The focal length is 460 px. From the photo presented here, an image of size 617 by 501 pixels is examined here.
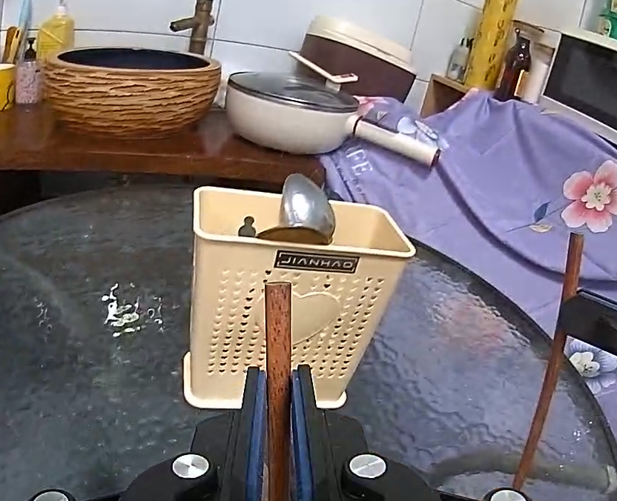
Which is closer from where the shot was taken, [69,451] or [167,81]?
[69,451]

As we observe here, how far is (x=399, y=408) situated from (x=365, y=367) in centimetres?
5.5

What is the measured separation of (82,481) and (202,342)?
0.426 ft

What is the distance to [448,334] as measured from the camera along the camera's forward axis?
1.616 ft

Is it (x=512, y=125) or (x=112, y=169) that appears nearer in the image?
(x=112, y=169)

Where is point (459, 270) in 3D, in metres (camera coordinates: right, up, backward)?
(0.221, -0.028, -0.641)

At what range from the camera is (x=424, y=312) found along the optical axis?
52.3cm

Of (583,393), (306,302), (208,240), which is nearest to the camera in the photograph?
(208,240)

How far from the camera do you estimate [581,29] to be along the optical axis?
0.901 m

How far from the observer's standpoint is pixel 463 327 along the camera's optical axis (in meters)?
0.513

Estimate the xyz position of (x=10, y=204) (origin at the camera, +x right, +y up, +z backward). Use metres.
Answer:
(-0.624, 0.102, -0.807)

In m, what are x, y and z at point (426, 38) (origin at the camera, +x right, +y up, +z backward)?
(0.377, 0.661, -1.283)

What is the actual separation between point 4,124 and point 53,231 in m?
0.503

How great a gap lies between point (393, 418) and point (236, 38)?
42.33 inches

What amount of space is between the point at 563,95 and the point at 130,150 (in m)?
1.020

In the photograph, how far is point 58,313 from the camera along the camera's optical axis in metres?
0.377

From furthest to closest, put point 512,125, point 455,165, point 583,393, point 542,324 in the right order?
1. point 512,125
2. point 455,165
3. point 542,324
4. point 583,393

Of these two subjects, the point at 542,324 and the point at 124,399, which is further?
the point at 542,324

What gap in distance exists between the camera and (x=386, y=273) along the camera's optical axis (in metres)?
0.294

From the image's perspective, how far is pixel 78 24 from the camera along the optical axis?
37.94 inches

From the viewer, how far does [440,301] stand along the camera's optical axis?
0.553 meters

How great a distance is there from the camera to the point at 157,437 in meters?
0.296

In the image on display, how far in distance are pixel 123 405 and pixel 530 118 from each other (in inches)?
42.00
